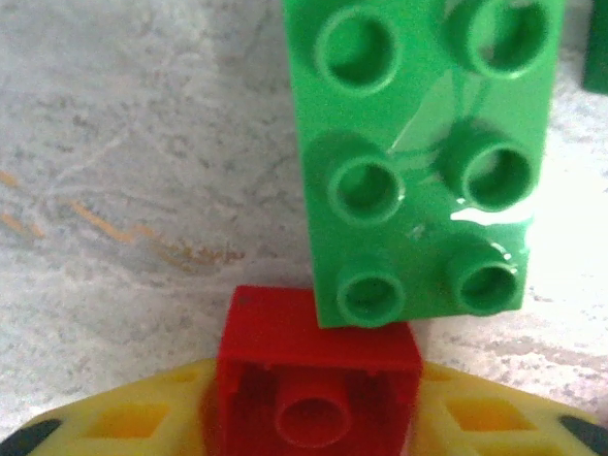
<question>depth from camera for the green brick located at (419, 154)
[centimeters] No need to be exact.</question>
<answer>Maybe 5 cm.</answer>
<question>How much distance lies between the red brick located at (316, 381) and the green brick located at (419, 154), point to point in centimeters? No need to be exact.</question>
<answer>It comes to 4 cm.</answer>
<question>farther from camera: the red brick located at (316, 381) or the surface at (178, 330)?</question>
<answer>The surface at (178, 330) is more distant.</answer>
